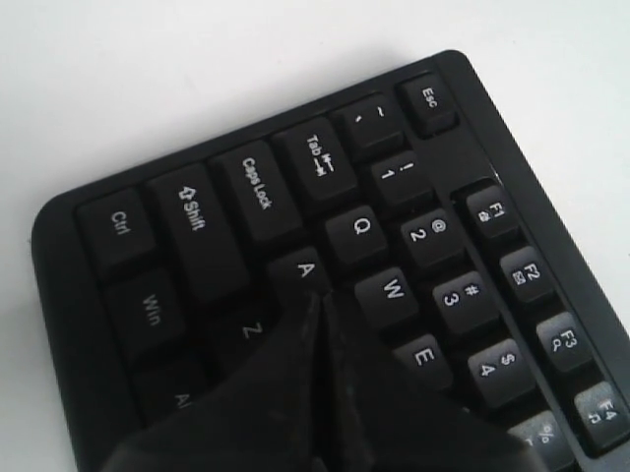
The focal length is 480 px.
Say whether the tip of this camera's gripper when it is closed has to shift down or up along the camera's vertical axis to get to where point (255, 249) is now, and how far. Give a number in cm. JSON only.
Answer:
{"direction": "up", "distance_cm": 2.5}

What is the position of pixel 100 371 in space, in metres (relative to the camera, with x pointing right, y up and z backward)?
(-0.054, -0.040, -0.124)

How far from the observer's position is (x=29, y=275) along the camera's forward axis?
0.465 feet

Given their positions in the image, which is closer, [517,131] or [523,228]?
[523,228]

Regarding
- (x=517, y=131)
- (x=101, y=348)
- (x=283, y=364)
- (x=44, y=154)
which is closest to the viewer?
(x=283, y=364)

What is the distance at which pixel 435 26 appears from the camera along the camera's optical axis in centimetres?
18.1

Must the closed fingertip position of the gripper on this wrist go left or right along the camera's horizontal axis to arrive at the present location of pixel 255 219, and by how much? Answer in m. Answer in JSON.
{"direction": "left", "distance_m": 0.018}

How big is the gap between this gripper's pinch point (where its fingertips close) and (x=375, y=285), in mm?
23

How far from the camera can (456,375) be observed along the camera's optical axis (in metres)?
0.13

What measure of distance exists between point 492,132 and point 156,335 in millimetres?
112

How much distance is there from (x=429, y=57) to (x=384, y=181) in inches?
1.83

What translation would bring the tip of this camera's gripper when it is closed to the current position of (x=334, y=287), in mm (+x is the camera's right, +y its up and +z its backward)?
(4, 14, -11)

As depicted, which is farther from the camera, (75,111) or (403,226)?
(75,111)

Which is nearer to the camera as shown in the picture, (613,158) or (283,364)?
(283,364)

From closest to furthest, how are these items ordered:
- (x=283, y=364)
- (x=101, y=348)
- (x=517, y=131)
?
(x=283, y=364)
(x=101, y=348)
(x=517, y=131)

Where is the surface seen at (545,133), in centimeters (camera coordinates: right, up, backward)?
(8.2, 2.9, -17.4)

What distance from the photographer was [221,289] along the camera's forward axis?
12.8 cm

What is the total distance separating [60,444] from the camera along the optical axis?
0.13 meters

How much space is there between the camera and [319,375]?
10.1 centimetres

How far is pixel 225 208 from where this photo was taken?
0.14 meters

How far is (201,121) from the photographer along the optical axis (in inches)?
6.35

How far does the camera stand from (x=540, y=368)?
128 millimetres

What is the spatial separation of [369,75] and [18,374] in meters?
0.14

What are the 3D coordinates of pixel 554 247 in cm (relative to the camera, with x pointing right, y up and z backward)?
(6.8, -0.9, -13.8)

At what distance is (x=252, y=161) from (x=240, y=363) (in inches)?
2.16

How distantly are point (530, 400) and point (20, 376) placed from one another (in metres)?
0.14

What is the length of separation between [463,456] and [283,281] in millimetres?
82
